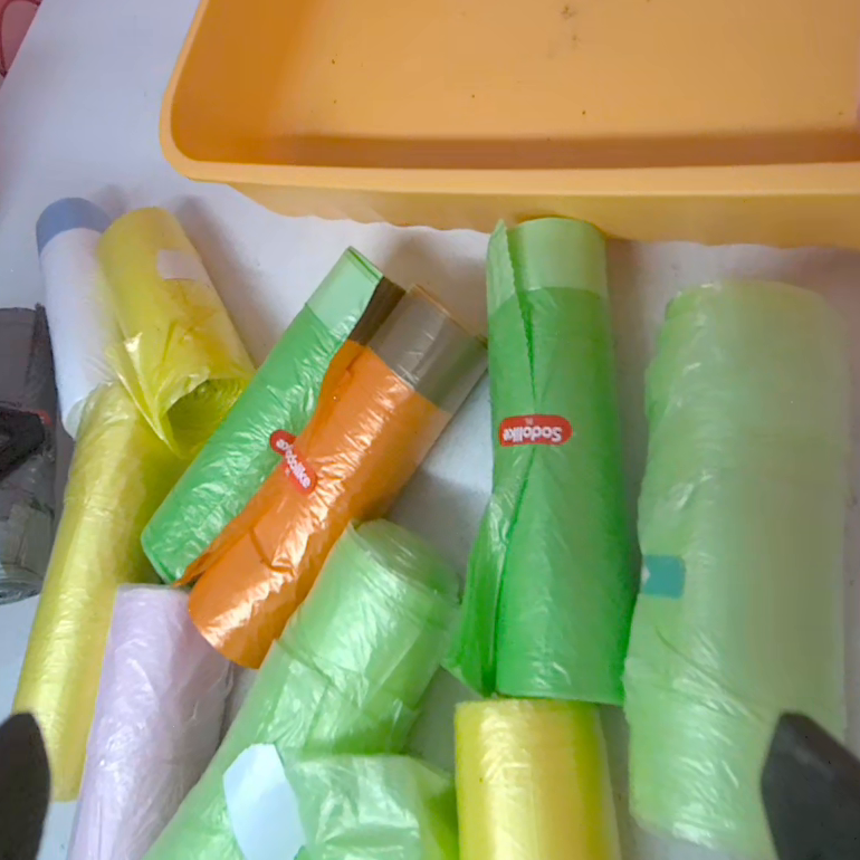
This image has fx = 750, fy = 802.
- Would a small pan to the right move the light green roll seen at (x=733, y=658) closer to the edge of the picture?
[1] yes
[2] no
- 2
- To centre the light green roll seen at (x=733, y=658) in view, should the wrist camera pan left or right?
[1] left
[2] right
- 2
